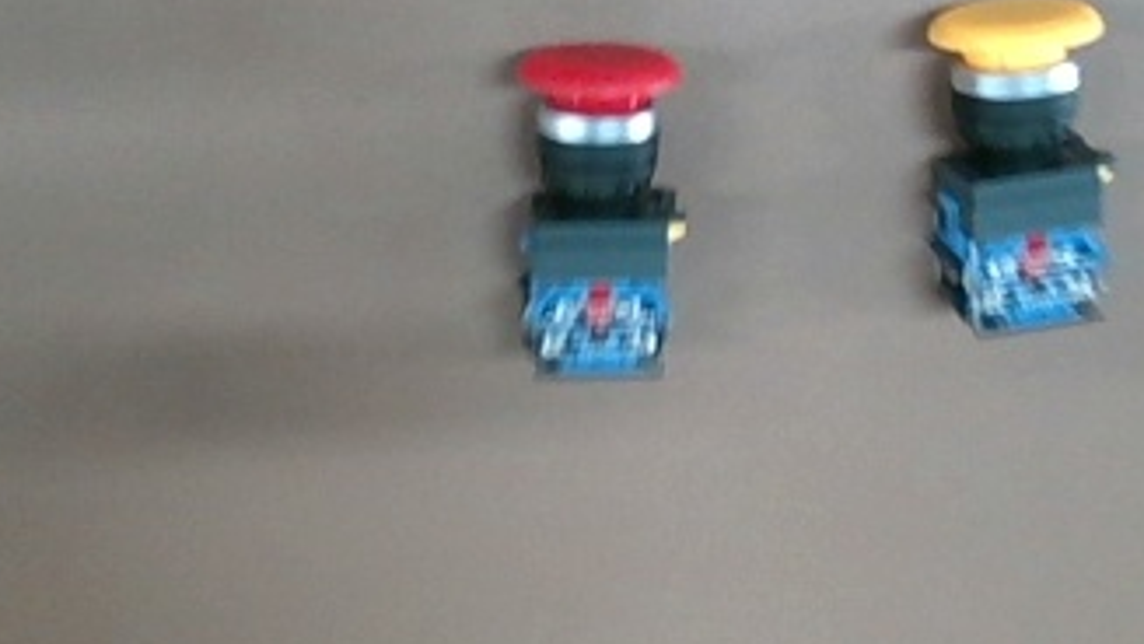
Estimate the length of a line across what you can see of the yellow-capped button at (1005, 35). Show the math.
Actual size ≈ 3.7 cm
Edges: (928, 35), (1096, 35)
Apparent size = 1096 − 928 = 168 px
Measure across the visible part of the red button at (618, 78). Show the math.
Actual size ≈ 3.8 cm
Edges: (519, 78), (680, 78)
Apparent size = 680 − 519 = 161 px
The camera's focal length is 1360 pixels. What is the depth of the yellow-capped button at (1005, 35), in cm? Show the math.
Depth = focal length × actual size / apparent size = 1360 × 3.7 / 168 = 30.0 cm
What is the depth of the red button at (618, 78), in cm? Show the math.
Depth = focal length × actual size / apparent size = 1360 × 3.8 / 161 = 32.1 cm
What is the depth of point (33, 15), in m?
0.330
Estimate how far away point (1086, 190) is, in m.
0.323
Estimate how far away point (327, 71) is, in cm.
33.7
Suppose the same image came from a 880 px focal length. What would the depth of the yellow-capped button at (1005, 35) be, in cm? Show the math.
Depth = focal length × actual size / apparent size = 880 × 3.7 / 168 = 19.4 cm
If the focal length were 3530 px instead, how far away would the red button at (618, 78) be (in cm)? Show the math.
Depth = focal length × actual size / apparent size = 3530 × 3.8 / 161 = 83.3 cm
